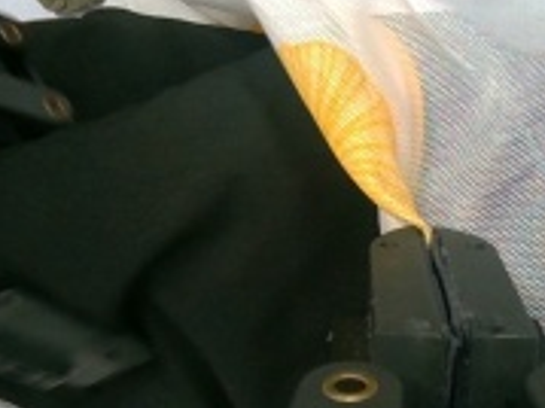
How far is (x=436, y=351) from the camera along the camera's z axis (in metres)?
0.077

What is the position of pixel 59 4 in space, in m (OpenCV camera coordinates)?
(-0.084, -0.080, 0.286)

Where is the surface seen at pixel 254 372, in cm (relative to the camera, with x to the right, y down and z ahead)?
(-0.4, 4.2, 16.5)

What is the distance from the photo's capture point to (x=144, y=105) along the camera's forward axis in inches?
7.35

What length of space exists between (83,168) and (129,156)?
0.45 inches

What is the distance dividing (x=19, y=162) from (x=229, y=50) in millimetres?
66

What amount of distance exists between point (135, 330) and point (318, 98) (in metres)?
0.074

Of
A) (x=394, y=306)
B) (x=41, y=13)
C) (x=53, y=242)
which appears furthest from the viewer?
(x=41, y=13)

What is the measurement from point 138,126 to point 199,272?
0.043 m

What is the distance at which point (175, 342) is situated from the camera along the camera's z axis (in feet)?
0.554

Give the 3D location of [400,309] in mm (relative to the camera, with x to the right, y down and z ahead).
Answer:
(17, 14, 84)

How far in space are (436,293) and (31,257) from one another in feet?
0.357

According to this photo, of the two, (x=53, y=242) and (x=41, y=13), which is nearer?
(x=53, y=242)

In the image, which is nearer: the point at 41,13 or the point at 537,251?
the point at 537,251

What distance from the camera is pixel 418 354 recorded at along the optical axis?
78 mm

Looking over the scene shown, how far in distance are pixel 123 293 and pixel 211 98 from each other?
5.8 cm

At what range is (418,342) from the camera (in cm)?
7.7

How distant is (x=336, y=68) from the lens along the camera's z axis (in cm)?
16.8

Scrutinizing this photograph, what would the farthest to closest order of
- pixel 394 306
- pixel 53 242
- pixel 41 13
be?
pixel 41 13 > pixel 53 242 > pixel 394 306

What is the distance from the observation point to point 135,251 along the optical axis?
0.167 meters

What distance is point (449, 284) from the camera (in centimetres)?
8.9

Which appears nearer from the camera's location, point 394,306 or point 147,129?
point 394,306

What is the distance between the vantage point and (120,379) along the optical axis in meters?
0.174
